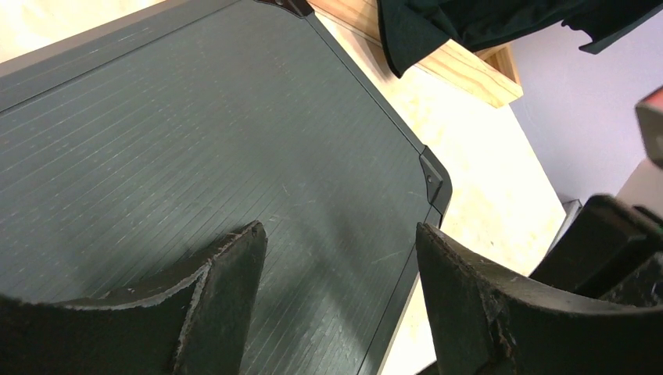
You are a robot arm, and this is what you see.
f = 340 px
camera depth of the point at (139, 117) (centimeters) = 13.7
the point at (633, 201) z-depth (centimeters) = 14.6
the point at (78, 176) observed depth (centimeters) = 11.8
